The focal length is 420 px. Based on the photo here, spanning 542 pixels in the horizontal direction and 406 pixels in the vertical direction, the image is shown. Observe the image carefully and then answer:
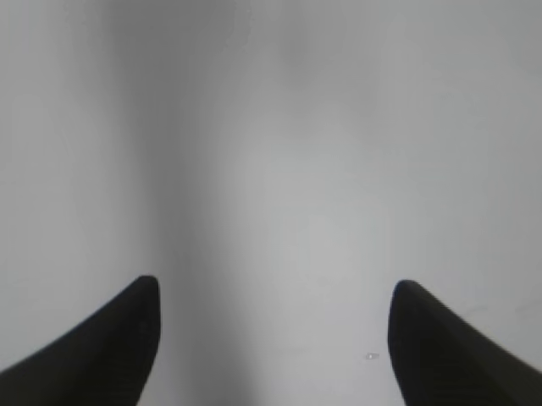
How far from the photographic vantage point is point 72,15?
25.3 cm

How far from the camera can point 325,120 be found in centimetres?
26.4

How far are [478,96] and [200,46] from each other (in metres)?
0.175

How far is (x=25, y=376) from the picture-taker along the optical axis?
0.071 m

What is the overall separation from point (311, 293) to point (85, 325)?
21.3 cm

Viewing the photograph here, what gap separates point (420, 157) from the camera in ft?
0.879

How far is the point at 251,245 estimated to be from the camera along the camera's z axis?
28.1 cm

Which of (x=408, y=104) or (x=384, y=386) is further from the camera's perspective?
(x=384, y=386)

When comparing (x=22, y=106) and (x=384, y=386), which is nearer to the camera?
(x=22, y=106)

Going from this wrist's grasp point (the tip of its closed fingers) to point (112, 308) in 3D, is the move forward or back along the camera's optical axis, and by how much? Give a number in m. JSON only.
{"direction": "back", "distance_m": 0.023}

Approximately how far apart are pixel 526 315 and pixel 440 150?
0.433ft

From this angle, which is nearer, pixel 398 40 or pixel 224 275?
pixel 398 40

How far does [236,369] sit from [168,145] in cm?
16.4

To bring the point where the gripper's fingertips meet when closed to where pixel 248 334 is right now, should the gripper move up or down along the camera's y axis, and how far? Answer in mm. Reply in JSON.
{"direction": "down", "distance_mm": 67}

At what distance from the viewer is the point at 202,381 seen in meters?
0.301

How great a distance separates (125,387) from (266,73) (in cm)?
20.3

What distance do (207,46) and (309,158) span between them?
3.68 inches

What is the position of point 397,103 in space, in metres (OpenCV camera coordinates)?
(0.079, -0.054, 0.261)

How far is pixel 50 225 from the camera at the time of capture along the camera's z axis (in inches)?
10.99

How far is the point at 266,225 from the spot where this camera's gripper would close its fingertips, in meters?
0.158

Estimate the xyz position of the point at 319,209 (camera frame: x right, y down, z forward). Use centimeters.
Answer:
(3.2, 1.3, 27.5)

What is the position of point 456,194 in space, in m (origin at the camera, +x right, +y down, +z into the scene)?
(0.120, 0.003, 0.272)

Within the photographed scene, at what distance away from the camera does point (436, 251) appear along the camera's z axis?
11.02 inches

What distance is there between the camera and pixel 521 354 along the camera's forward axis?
294 mm

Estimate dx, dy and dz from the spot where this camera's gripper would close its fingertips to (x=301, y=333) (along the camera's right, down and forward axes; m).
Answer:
(0.019, 0.066, 0.173)
